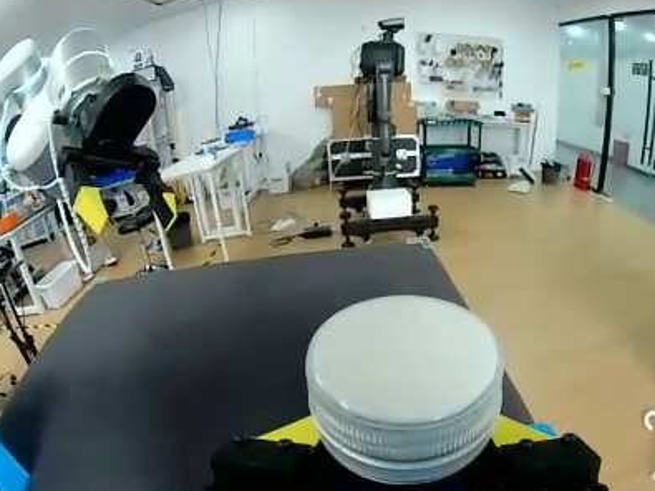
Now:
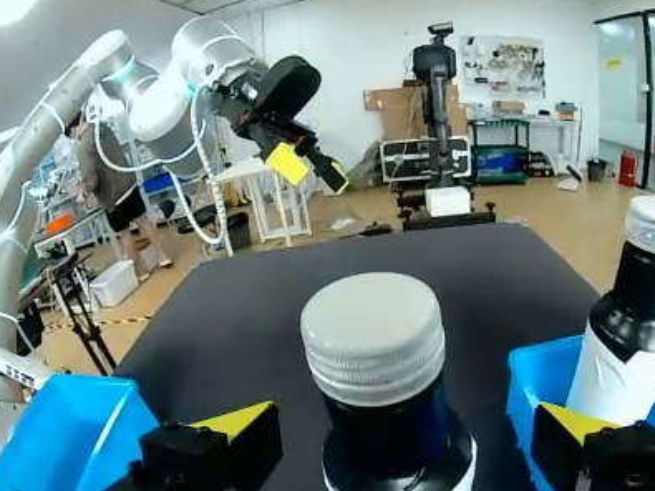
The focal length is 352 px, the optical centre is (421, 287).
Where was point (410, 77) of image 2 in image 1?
[357, 73]
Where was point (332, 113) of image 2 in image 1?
[282, 109]
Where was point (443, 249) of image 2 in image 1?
[319, 279]
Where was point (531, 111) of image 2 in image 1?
[486, 112]
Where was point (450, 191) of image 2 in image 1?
[391, 193]
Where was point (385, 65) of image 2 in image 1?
[340, 61]
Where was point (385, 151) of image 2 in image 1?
[332, 150]
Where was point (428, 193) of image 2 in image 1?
[369, 194]
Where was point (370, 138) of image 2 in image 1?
[319, 135]
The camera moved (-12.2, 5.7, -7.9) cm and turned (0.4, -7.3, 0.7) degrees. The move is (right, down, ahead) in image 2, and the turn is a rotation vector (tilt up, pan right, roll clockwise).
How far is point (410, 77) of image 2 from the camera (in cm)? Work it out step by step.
Same point in image 1: (357, 73)
Lens distortion: too large to triangulate
Depth ≈ 365.8 cm
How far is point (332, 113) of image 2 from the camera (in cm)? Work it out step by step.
Same point in image 1: (282, 109)
Lens distortion: too large to triangulate
Depth ≈ 372.7 cm
